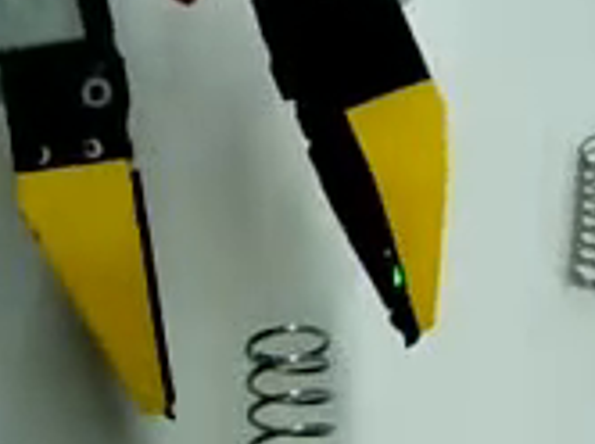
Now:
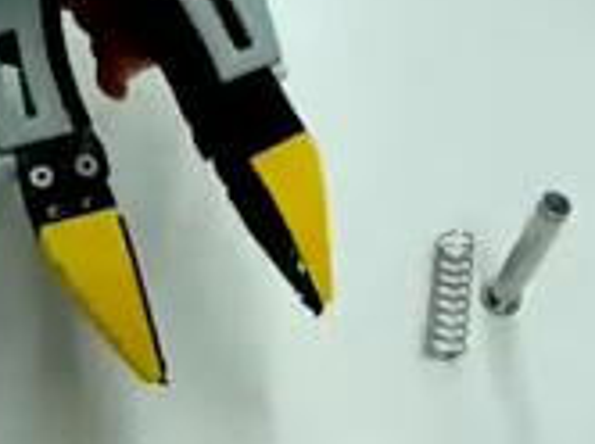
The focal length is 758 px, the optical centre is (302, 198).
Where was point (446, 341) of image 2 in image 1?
[594, 267]
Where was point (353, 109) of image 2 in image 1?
out of view
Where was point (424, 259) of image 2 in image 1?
[567, 165]
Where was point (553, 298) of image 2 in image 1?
out of view
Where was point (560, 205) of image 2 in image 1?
out of view
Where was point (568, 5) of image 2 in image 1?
out of view
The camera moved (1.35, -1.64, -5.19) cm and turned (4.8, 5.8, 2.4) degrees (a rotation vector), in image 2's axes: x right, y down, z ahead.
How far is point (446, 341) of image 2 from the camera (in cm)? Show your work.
Match in image 1: (594, 267)
Lens distortion: too large to triangulate
Depth by eye: about 27.1 cm
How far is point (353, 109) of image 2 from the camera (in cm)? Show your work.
Match in image 1: out of view, so can't triangulate
Depth by eye: about 35.0 cm
